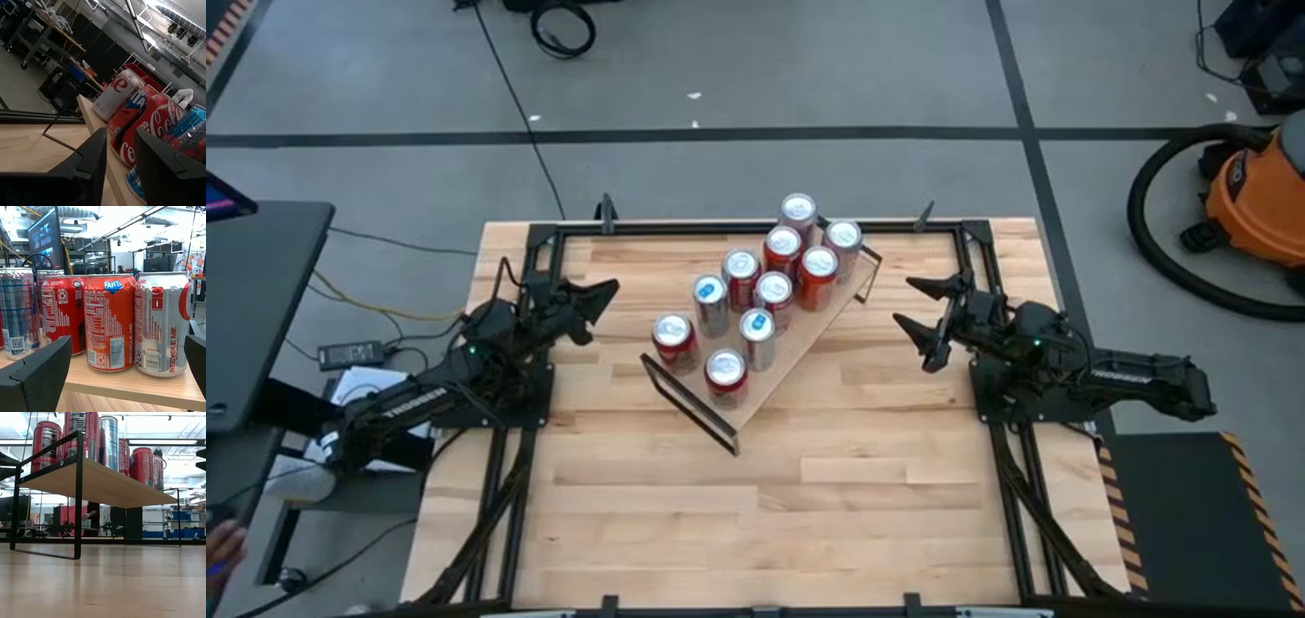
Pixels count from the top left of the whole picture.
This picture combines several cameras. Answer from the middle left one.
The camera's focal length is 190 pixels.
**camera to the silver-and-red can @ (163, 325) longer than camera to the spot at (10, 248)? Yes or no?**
no

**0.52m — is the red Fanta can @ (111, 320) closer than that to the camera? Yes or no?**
yes

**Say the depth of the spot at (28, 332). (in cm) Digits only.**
28.9

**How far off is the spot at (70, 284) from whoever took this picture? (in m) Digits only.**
0.269

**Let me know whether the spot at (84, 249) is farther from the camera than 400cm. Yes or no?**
yes

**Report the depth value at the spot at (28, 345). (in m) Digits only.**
0.290

